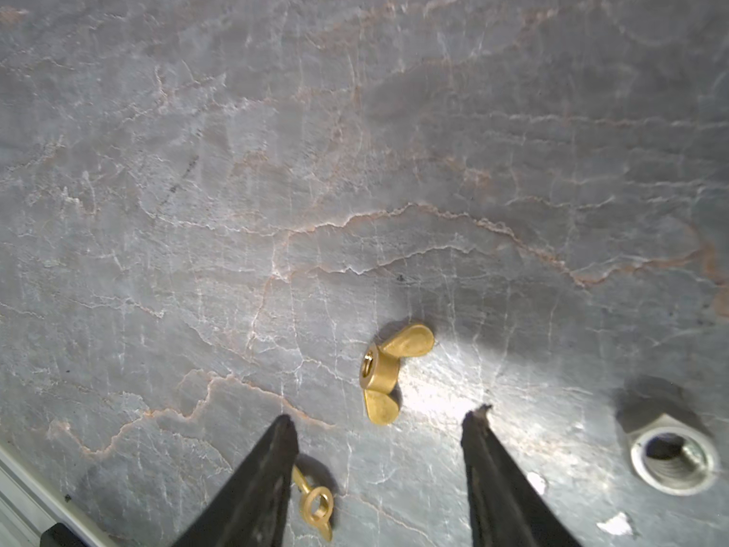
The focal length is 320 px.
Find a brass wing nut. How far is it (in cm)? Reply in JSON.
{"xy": [413, 343], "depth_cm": 13.7}
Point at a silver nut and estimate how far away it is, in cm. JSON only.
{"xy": [673, 450], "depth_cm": 11.4}
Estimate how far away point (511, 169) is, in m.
0.124
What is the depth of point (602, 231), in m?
0.116
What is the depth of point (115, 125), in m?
0.197
